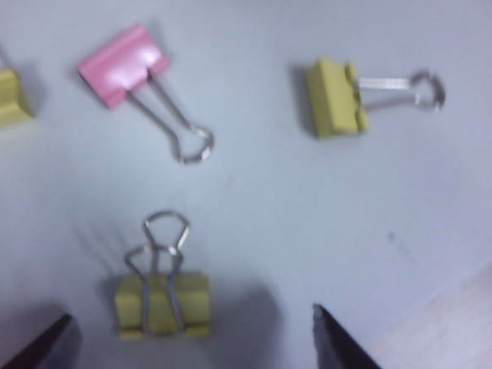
Laterally, the yellow clip at pixel x=338, y=113 lies away from the gripper tips by 4.3 cm to the right.
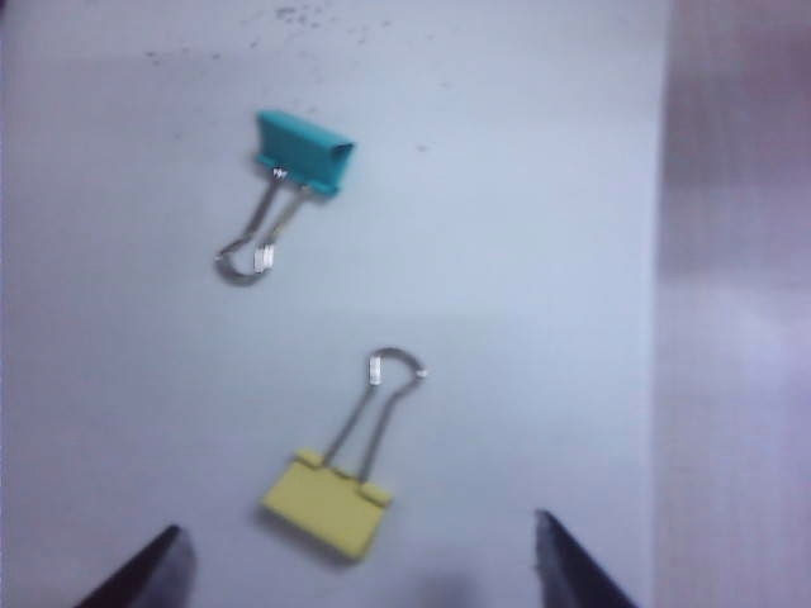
Laterally, the yellow clip at pixel x=331, y=503 lies away from the gripper tips by 1.0 cm to the left.
